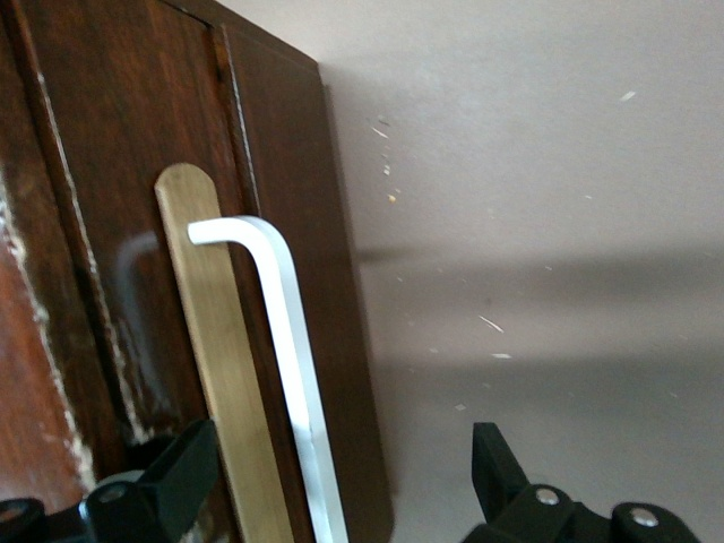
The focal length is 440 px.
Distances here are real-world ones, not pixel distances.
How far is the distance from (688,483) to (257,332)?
279mm

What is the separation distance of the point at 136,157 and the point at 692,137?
0.864ft

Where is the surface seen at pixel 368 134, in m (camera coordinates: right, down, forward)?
(0.002, -0.091, 0.281)

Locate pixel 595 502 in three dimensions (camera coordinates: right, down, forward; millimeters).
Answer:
(153, 151, 289)

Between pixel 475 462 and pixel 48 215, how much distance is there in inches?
5.63

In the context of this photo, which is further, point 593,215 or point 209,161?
point 593,215

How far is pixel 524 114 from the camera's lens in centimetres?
25.1

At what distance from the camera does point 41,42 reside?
111 mm

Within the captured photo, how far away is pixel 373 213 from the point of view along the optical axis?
0.958ft

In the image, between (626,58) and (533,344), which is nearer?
(626,58)

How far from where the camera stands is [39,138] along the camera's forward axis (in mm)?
110

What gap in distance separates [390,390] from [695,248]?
0.206m

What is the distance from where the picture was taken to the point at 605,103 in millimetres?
238

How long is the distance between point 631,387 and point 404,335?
0.472 feet

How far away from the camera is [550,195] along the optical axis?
25.6cm

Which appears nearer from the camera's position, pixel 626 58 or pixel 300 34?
pixel 626 58

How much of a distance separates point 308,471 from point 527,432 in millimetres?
189

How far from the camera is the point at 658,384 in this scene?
0.261 metres

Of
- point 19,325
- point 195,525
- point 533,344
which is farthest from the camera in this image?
point 533,344

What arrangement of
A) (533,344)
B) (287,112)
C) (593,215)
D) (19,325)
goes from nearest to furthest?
(19,325)
(287,112)
(593,215)
(533,344)

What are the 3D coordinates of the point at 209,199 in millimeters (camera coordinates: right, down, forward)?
(-58, -28, 162)

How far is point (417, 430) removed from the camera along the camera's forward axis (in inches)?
12.53

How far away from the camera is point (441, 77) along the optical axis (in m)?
0.260
